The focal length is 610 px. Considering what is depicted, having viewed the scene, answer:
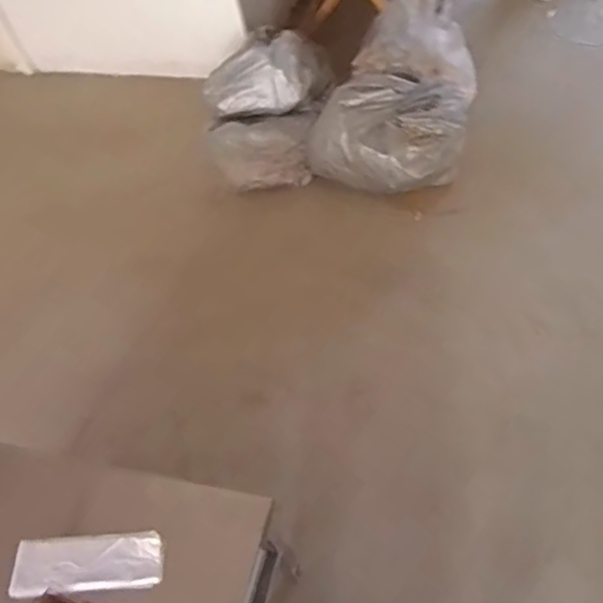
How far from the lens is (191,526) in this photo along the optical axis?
1102mm

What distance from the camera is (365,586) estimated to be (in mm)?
1484

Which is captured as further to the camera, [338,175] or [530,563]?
[338,175]

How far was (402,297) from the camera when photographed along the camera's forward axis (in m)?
1.878

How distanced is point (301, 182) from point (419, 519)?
4.089 ft

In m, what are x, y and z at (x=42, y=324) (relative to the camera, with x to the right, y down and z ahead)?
(-1.004, 0.090, 2.427)

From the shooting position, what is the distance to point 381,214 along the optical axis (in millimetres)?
2065

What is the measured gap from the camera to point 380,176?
2076 mm

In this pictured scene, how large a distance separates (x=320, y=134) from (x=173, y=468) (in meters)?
1.214

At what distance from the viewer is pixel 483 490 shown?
162.2 centimetres

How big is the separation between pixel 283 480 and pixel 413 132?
3.894 ft

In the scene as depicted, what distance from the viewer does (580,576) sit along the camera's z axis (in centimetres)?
149.6

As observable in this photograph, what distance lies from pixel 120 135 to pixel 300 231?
906 millimetres

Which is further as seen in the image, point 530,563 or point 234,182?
point 234,182

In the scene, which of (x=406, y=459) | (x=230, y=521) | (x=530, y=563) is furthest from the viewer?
(x=406, y=459)

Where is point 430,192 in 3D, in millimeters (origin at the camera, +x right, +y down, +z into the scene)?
(461, -389, 2152)

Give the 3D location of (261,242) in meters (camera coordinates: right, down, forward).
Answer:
(-0.151, -0.226, 2.321)

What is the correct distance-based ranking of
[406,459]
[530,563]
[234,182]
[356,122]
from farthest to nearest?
[234,182] → [356,122] → [406,459] → [530,563]

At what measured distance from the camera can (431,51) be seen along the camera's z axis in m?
2.290

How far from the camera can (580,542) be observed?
157.2 cm

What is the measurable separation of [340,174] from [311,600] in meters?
1.347

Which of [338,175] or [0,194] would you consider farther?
[0,194]

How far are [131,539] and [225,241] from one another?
1.447 meters
